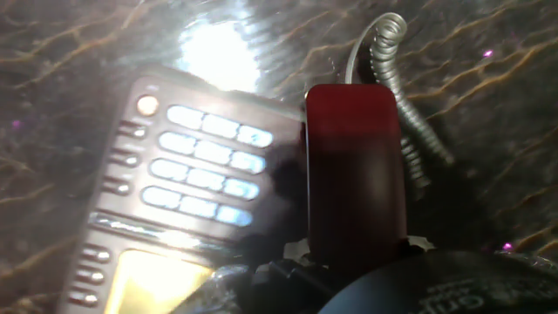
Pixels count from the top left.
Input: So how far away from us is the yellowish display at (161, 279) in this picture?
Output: 0.246 m
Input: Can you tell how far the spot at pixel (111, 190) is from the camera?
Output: 0.247 m
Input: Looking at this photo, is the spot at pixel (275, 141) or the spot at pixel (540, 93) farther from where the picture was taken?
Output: The spot at pixel (540, 93)
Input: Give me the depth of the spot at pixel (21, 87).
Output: 0.276 m
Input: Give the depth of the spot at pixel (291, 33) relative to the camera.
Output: 0.289 m
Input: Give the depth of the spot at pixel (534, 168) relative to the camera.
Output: 0.319 m
